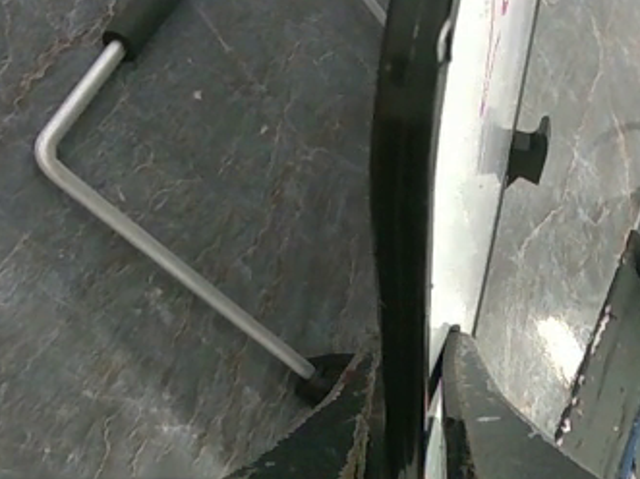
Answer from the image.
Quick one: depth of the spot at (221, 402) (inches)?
8.7
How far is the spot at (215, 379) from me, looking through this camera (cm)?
22.1
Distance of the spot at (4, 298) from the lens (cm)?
18.6
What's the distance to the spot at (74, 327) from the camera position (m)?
0.196
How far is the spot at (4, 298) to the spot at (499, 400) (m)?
0.123
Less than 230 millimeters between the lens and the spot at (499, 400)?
yes
